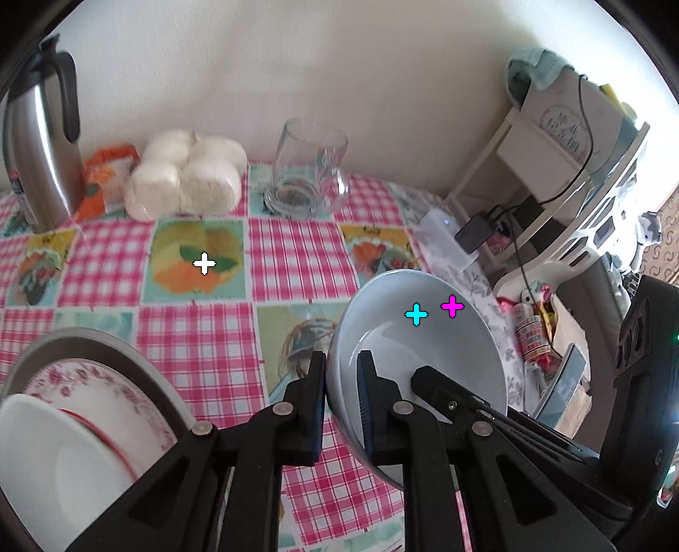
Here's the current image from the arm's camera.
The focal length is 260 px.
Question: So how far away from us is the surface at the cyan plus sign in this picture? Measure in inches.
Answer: 6.1

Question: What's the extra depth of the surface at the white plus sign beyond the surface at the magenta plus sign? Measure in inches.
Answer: 3.9

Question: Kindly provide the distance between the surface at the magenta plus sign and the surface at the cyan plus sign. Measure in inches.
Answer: 1.1

